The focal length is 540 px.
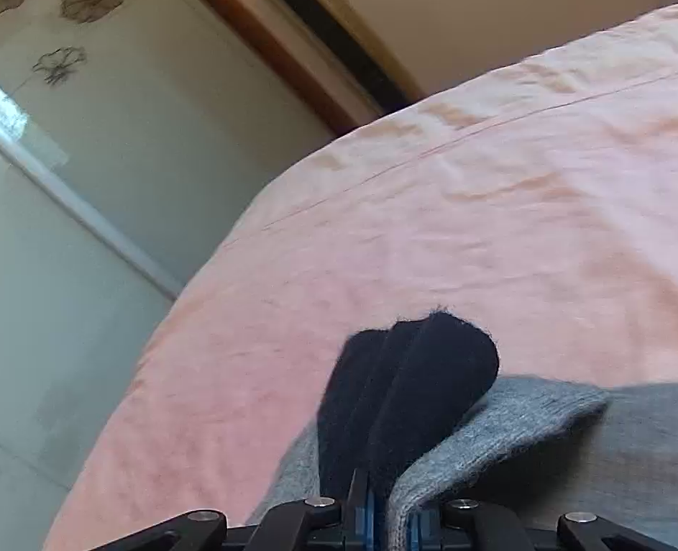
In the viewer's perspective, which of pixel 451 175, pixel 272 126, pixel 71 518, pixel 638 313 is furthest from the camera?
pixel 272 126

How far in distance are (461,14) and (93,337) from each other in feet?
3.670

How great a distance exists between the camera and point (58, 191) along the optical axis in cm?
97.3

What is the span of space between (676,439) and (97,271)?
103.8 cm

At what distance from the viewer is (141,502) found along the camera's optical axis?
469 millimetres

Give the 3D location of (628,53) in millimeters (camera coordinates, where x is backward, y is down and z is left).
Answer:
(-411, -214, -255)

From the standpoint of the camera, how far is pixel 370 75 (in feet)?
4.000

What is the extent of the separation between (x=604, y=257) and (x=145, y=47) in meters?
1.319

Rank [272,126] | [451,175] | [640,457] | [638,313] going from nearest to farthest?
[640,457]
[638,313]
[451,175]
[272,126]

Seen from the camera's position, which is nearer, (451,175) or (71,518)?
(451,175)

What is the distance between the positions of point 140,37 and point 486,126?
1120 millimetres

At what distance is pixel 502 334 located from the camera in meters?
0.293

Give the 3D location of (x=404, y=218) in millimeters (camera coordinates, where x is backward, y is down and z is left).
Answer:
(-475, -51, -57)

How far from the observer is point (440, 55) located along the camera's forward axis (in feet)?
4.356

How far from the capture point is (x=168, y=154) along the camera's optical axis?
122.5 cm

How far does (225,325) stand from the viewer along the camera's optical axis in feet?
1.983

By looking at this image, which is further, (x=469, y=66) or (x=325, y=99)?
(x=325, y=99)

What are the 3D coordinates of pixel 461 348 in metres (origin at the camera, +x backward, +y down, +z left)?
(-0.154, 0.021, -0.036)

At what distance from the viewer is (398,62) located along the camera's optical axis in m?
1.249

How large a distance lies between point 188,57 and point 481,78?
1010 mm

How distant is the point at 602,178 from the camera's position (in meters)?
0.320

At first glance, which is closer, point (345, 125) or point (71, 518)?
point (71, 518)

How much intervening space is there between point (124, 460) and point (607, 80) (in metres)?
0.643
